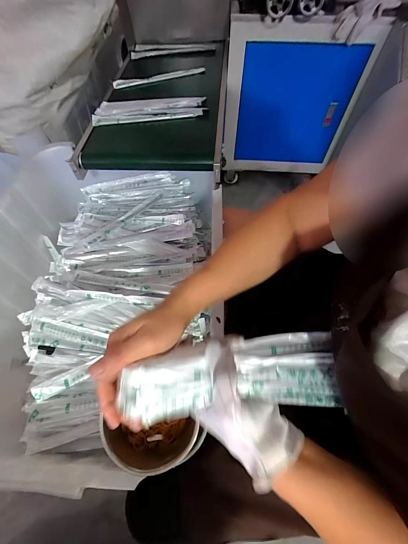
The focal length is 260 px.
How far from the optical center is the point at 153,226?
641 millimetres

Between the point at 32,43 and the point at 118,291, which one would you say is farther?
the point at 32,43

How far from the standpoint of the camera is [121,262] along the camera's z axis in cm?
58.1

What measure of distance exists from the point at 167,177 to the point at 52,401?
1.956 ft

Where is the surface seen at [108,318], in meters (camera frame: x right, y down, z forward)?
(-0.178, 0.087, 0.477)

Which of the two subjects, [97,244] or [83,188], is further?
[83,188]

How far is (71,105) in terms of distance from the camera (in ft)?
2.61

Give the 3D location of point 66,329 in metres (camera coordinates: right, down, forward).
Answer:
(-0.254, 0.107, 0.474)

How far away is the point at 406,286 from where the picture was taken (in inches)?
7.76

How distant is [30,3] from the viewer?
56.2 cm

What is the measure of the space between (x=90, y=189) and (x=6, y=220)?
258mm

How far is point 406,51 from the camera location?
0.67m

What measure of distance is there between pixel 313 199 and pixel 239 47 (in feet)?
2.38

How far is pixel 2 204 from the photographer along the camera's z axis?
1.862ft

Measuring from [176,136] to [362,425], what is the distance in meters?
0.72

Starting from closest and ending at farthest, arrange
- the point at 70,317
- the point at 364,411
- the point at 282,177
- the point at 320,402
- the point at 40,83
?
the point at 364,411, the point at 320,402, the point at 70,317, the point at 40,83, the point at 282,177

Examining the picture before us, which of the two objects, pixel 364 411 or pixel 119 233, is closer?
pixel 364 411

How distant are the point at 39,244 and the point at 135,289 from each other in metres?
0.39

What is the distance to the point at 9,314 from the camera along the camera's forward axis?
604mm

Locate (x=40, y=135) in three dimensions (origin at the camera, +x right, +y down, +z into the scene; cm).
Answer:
(-49.6, -41.4, 78.0)

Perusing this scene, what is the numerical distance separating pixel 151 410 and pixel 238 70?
94.9 cm

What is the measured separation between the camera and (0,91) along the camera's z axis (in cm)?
65.3

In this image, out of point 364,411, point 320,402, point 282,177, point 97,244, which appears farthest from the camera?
point 282,177
